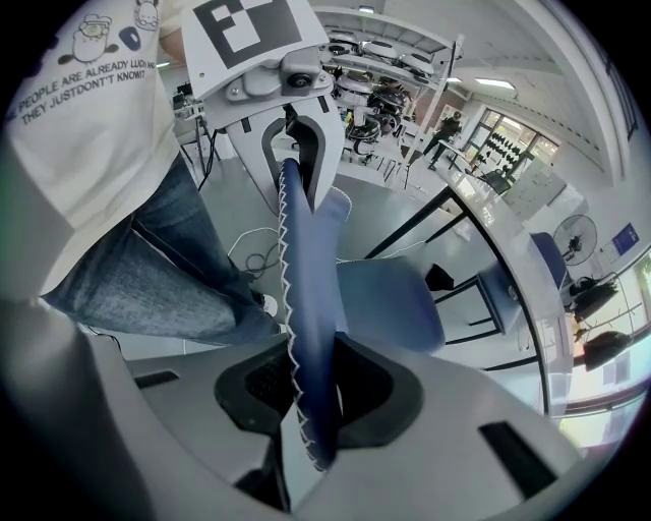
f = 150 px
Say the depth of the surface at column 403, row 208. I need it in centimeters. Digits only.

144

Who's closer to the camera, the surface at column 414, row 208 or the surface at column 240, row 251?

surface at column 240, row 251

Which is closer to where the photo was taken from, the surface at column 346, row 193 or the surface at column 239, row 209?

surface at column 239, row 209

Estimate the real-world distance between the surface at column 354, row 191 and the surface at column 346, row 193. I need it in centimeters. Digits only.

10

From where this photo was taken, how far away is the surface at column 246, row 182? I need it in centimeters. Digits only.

135

